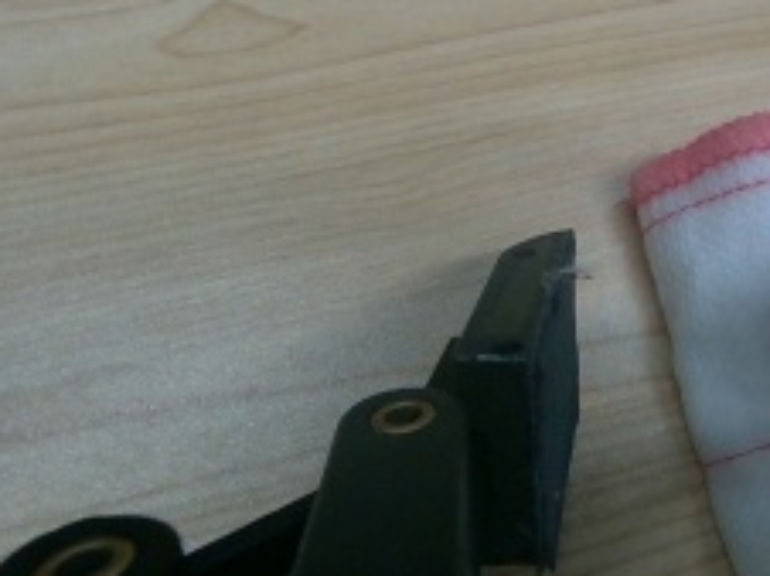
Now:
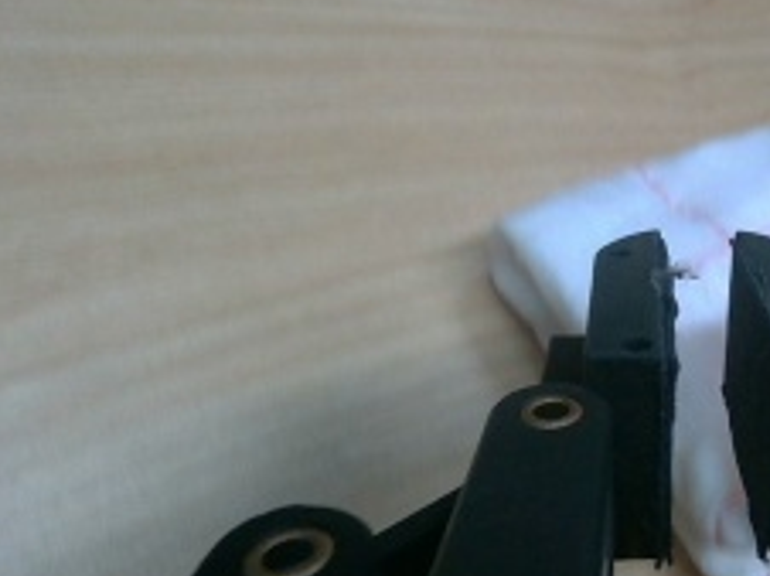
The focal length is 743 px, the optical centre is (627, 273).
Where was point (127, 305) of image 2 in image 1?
out of view
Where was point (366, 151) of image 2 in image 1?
out of view
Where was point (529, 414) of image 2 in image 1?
on the gripper
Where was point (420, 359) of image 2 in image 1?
out of view
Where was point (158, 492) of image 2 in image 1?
out of view
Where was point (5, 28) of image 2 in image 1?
out of view
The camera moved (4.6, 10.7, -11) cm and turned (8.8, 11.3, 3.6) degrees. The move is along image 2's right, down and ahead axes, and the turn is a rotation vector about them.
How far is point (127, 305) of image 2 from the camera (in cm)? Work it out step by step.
Match in image 1: out of view, so can't triangulate
Estimated depth ≈ 14.0 cm
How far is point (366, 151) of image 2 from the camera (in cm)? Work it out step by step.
Match in image 1: out of view, so can't triangulate
Estimated depth ≈ 18.3 cm
